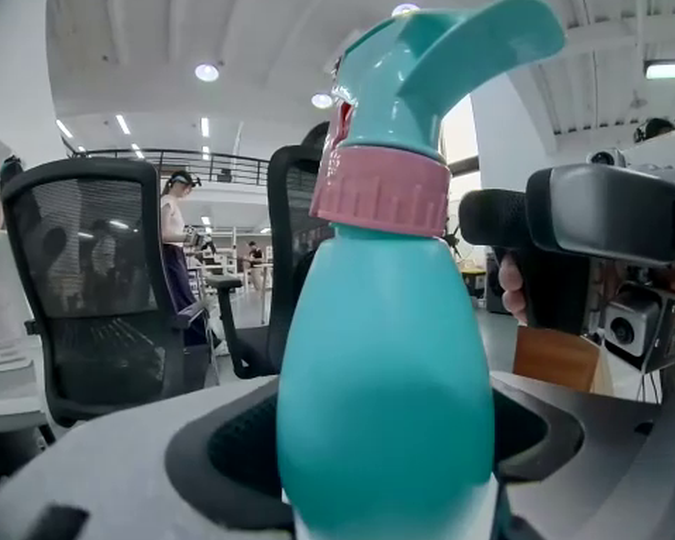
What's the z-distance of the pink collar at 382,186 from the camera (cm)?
Close to 6.8 cm.
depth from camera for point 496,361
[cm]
Estimated at 129.1 cm.
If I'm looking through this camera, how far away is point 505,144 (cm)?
Estimated at 242.1 cm.
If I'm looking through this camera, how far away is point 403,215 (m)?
Roughly 0.068 m from the viewpoint.
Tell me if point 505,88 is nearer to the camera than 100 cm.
no
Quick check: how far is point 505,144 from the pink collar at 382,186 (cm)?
It comes to 403.8 cm.
